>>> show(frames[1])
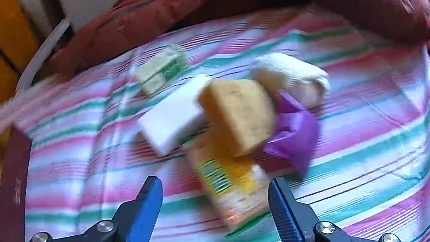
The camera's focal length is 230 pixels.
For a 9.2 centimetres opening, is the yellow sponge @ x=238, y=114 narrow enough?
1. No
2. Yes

2

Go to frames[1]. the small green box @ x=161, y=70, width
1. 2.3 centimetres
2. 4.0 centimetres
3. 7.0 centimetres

2

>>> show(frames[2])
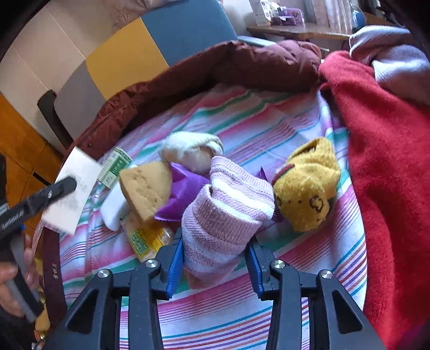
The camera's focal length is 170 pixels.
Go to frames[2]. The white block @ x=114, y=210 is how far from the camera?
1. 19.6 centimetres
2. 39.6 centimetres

1

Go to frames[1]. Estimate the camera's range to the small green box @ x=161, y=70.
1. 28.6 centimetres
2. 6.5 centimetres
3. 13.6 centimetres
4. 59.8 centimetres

1

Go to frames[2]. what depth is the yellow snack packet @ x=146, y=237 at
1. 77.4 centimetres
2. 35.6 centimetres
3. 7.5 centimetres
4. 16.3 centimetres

4

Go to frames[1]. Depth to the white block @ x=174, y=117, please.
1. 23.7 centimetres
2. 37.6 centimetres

1

